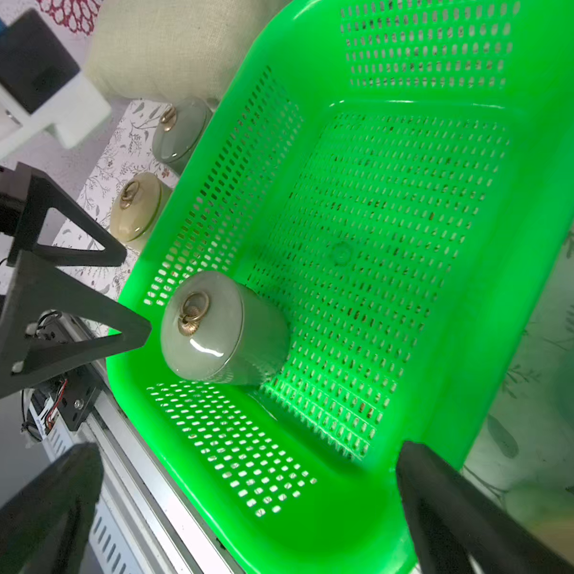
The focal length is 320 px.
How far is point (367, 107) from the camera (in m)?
0.33
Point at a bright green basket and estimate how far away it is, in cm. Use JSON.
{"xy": [394, 162], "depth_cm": 29.7}
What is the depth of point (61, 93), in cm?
14.3
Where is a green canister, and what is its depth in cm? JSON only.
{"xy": [225, 341], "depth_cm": 22.7}
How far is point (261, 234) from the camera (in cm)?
35.2
